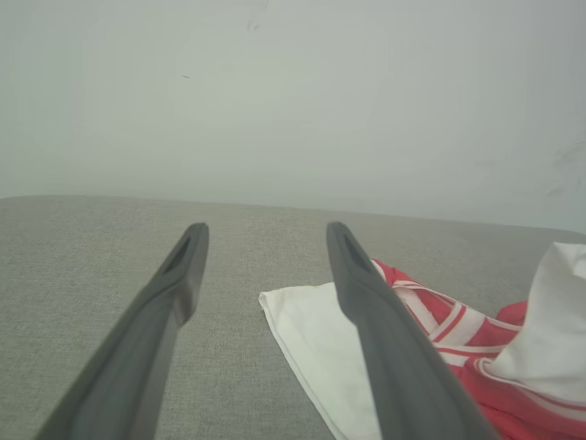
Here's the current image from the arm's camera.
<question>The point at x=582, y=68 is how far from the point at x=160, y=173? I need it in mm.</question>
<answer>~871 mm</answer>
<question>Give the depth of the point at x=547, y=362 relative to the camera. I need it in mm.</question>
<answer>I'd say 178 mm.</answer>
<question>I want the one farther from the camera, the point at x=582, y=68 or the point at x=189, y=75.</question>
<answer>Probably the point at x=582, y=68.</answer>
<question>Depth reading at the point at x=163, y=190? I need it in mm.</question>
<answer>591 mm or so.</answer>
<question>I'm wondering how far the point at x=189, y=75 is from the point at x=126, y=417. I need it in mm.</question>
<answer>Around 549 mm.</answer>
